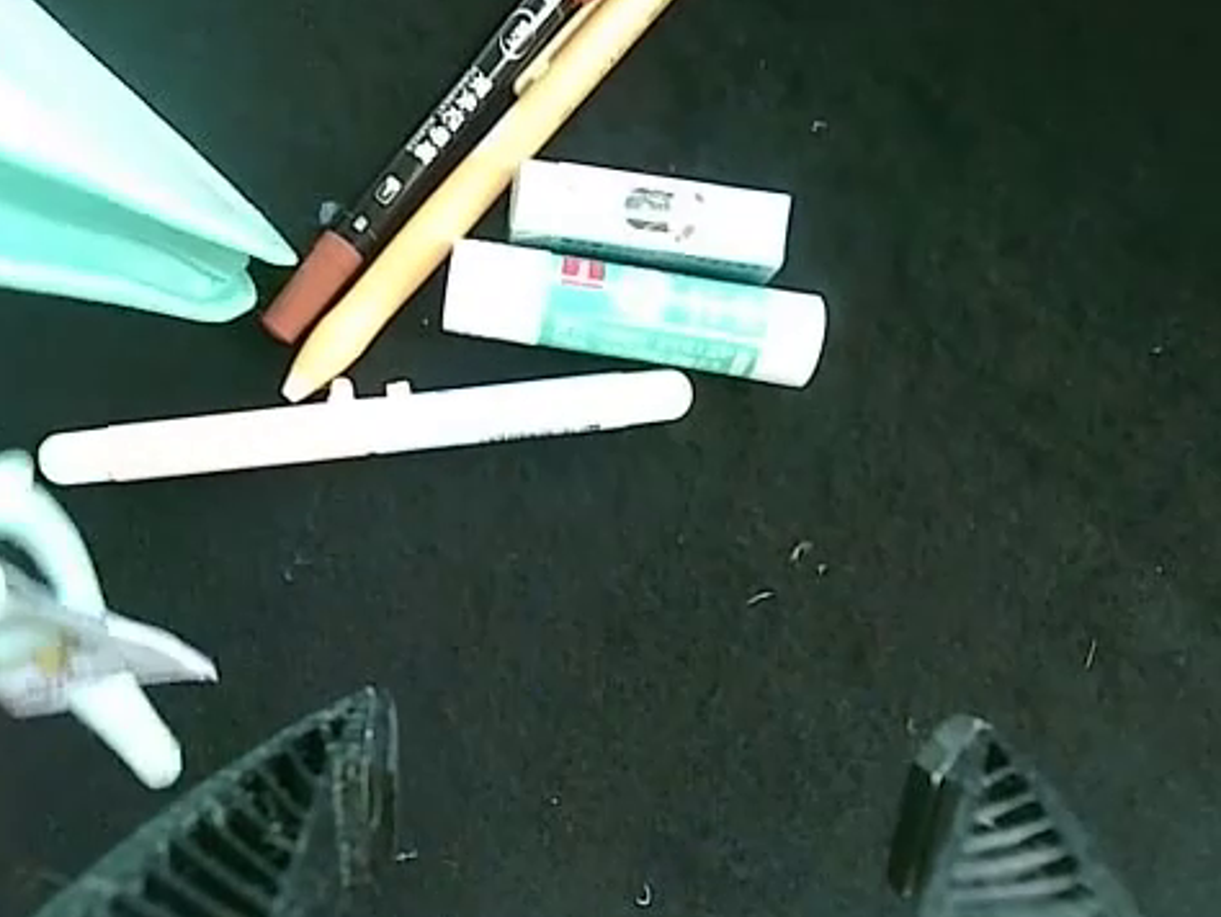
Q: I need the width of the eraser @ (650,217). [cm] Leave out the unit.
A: 2.0
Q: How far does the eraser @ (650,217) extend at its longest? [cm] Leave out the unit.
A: 6.5
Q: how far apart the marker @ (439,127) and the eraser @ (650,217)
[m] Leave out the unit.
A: 0.055
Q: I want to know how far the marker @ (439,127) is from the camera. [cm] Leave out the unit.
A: 27.6
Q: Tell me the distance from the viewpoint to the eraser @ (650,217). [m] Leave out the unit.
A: 0.272
